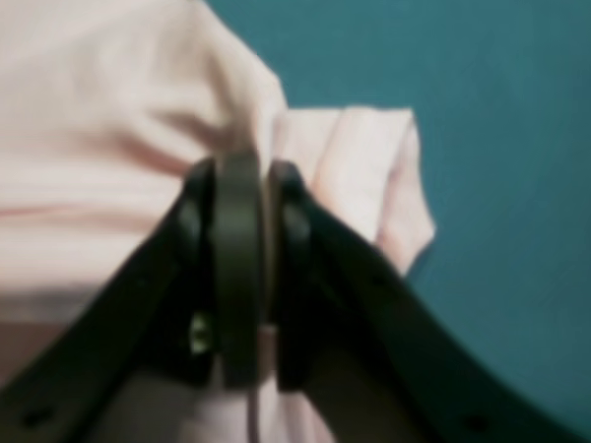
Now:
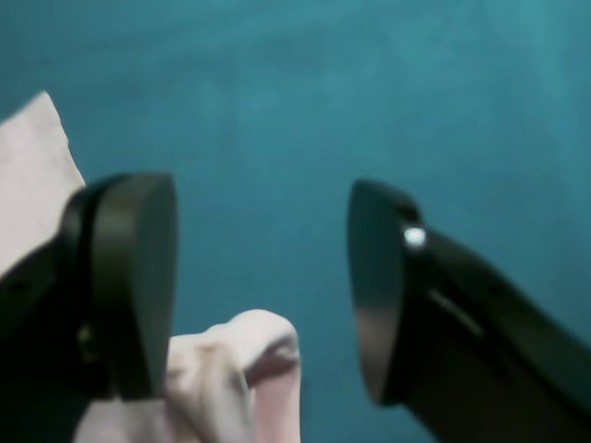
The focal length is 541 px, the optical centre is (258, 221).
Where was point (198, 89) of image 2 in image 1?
out of view
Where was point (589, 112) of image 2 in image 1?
out of view
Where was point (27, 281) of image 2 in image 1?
on the gripper
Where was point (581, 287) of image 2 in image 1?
out of view
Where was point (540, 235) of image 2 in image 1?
out of view
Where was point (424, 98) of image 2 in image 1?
out of view
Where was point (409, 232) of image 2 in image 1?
on the gripper
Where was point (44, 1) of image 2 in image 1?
out of view
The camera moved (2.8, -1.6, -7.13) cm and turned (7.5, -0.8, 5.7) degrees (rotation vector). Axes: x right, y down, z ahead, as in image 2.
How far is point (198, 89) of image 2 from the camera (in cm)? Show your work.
In image 1: out of view, so can't triangulate
Depth ≈ 27.4 cm
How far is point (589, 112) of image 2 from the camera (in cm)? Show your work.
In image 1: out of view, so can't triangulate
Depth ≈ 22.3 cm
